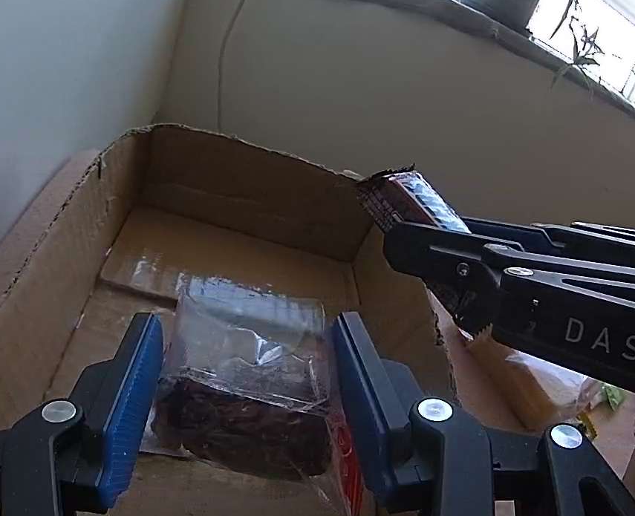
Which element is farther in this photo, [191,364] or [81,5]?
[81,5]

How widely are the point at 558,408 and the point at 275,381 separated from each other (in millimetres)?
217

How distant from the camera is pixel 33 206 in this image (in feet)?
0.835

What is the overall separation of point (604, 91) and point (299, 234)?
2.475 ft

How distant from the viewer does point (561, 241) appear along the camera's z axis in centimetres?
16.7

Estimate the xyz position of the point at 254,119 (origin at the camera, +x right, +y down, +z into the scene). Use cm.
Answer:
(-9.7, -21.8, 69.2)

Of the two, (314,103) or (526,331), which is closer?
(526,331)

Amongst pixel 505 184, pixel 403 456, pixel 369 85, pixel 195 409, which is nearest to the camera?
pixel 403 456

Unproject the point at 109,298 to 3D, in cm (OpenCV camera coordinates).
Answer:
(-10.5, 2.3, 21.7)

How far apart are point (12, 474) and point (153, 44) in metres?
0.533

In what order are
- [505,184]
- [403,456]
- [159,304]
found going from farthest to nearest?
1. [505,184]
2. [159,304]
3. [403,456]

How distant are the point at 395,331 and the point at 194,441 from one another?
5.86 inches

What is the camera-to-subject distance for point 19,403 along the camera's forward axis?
13.9 cm

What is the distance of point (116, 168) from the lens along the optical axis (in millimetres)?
228

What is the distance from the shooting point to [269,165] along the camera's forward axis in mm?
276

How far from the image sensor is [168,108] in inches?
26.51

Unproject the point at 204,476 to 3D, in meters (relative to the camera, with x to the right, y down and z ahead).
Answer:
(-0.042, 0.090, 0.168)

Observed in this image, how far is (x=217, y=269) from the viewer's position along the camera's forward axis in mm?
263

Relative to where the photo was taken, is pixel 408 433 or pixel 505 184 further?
pixel 505 184

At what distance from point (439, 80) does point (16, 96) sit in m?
0.634

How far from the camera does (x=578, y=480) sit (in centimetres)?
6.3

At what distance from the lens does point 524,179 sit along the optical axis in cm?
80.4

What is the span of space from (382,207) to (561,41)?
2.086 ft
